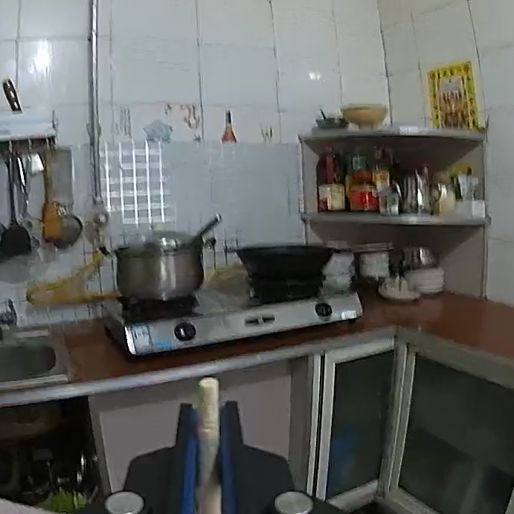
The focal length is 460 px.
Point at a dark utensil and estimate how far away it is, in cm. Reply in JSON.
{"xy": [271, 262], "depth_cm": 136.0}
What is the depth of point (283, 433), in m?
1.31
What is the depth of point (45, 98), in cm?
137.1
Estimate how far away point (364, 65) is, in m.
1.83
